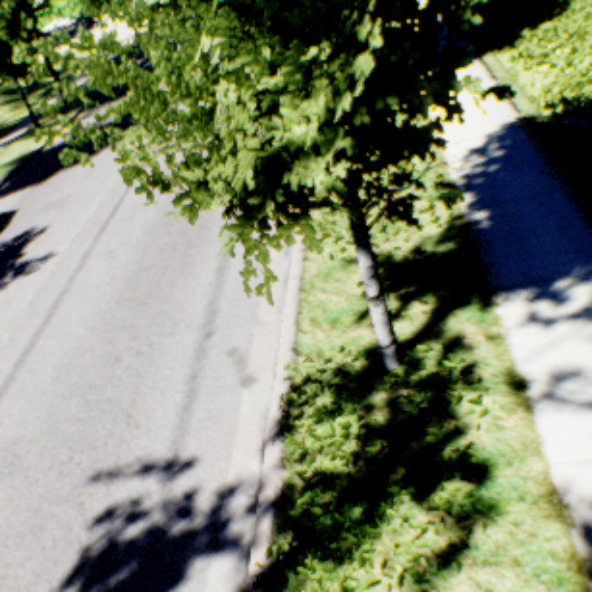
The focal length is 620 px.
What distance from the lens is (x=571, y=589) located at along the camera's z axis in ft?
12.3

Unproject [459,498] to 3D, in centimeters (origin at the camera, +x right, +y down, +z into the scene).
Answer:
(111, 143, 443)

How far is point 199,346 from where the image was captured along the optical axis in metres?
7.09

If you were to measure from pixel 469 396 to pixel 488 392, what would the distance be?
149 millimetres

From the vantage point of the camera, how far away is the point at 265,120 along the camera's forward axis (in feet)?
12.8

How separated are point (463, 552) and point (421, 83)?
2.88 m

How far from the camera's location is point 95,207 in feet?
40.7

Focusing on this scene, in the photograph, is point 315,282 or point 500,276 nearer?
point 500,276

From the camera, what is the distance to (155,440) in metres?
5.87

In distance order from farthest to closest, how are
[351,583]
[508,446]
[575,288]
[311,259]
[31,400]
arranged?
[311,259] → [31,400] → [575,288] → [508,446] → [351,583]

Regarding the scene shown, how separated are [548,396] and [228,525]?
269 centimetres

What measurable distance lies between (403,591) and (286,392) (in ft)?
7.45

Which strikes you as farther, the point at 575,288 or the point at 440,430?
the point at 575,288

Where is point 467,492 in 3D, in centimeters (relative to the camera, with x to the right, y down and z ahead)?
(115, 137, 440)

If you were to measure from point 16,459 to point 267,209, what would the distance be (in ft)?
13.5

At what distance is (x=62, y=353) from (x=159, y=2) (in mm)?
4834

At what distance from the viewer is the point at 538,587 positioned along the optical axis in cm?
379

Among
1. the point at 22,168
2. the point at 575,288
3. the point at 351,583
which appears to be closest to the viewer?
the point at 351,583

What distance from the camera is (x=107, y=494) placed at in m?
5.39

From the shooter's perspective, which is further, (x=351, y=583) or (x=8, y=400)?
(x=8, y=400)

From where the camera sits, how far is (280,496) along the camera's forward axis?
15.7 feet

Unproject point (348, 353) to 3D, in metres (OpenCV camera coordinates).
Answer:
(0.47, 0.58, 6.11)

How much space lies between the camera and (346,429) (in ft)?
17.0
